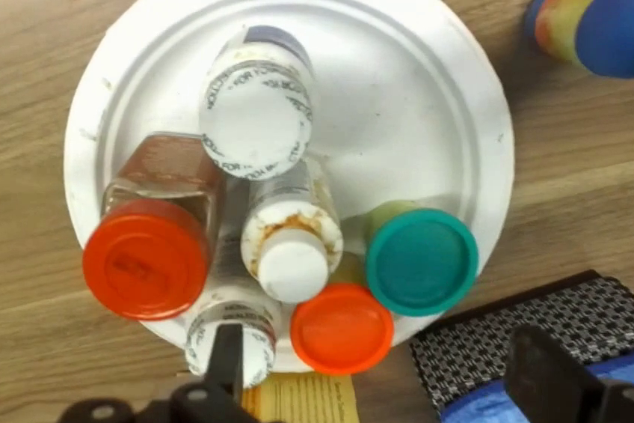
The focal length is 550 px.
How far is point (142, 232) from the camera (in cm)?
18.4
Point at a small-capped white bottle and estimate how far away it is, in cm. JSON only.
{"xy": [294, 263], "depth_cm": 20.4}
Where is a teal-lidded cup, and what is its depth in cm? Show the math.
Position in the image: (421, 263)
Endpoints: (365, 259), (478, 259)
Span in the image = 478 − 365 = 113 px
True span ≈ 5.0 cm
Depth = focal length × true span ÷ span in the image = 550 × 5.0 ÷ 113 = 24.3 cm
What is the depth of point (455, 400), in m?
0.277
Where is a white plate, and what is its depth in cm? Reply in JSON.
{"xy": [414, 98], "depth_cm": 26.2}
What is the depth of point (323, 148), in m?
0.277
